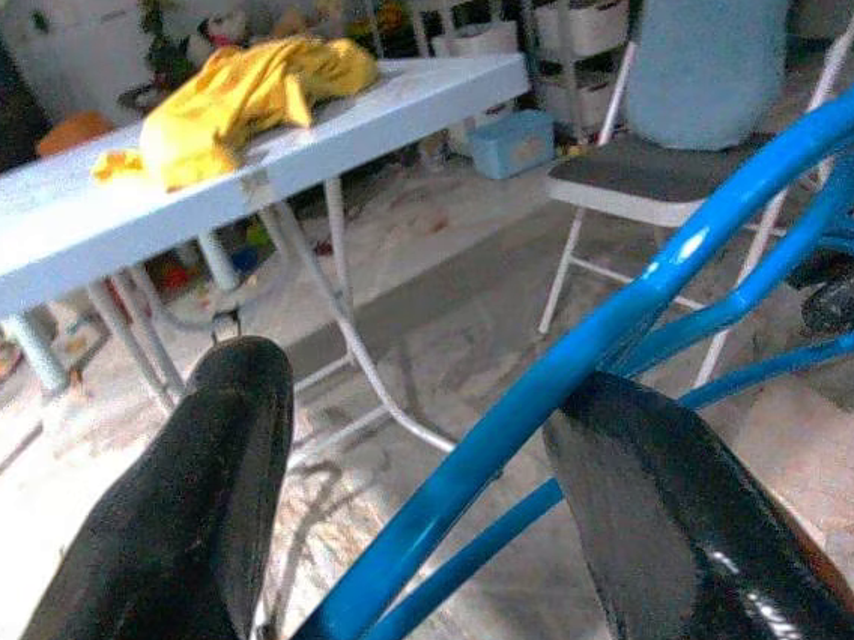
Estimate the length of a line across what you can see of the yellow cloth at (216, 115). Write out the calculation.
Physical size ≈ 36.4 cm
Opposite edges: (105, 181), (346, 39)
Size in pixels = sqrt((346 - 105)^2 + (181 - 39)^2) = 280 px
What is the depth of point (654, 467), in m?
0.068
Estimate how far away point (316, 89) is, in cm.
77.1
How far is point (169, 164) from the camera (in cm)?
61.9
